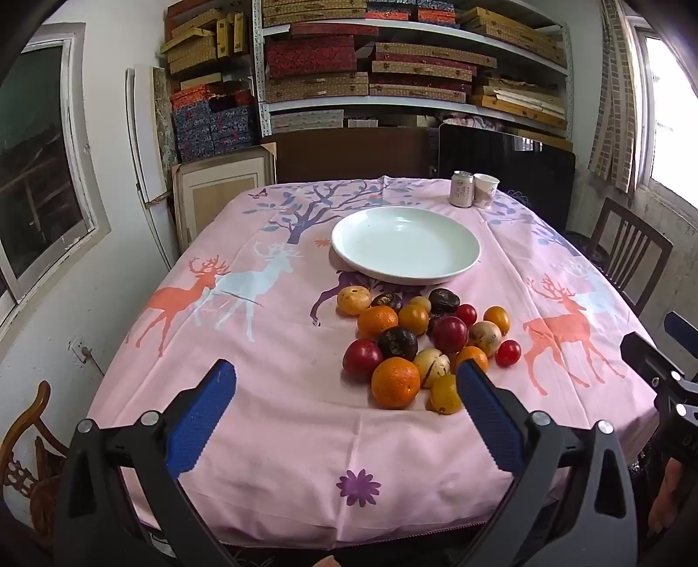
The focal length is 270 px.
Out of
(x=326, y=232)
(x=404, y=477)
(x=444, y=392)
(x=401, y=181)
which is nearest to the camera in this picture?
(x=404, y=477)

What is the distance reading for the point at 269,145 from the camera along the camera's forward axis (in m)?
1.229

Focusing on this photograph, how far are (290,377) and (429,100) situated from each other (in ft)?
4.841

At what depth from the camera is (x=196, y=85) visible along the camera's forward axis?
1.079 meters

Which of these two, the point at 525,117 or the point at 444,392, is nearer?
the point at 444,392

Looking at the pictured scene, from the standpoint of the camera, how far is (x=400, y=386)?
218mm

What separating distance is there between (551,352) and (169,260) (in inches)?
70.27

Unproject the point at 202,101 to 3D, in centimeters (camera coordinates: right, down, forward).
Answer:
(-84.4, -109.8, 113.4)

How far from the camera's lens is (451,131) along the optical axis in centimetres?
112.3

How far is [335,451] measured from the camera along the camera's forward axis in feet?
0.641

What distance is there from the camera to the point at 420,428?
208 millimetres

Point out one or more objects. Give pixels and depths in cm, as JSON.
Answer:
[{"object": "empty white plate", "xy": [405, 244], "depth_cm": 47.6}, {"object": "pink deer tablecloth", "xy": [278, 410], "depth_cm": 23.3}, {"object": "paper cup", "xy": [485, 190], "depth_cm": 60.6}, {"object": "drink can", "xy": [462, 188], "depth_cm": 61.7}]

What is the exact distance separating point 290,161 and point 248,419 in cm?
135.7

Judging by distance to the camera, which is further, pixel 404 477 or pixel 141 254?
pixel 141 254

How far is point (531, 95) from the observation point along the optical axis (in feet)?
3.243

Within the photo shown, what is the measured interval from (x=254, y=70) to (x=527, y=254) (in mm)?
1476

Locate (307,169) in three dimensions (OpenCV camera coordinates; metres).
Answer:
(-0.201, -0.627, 1.324)

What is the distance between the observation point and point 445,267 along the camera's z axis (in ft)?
1.358
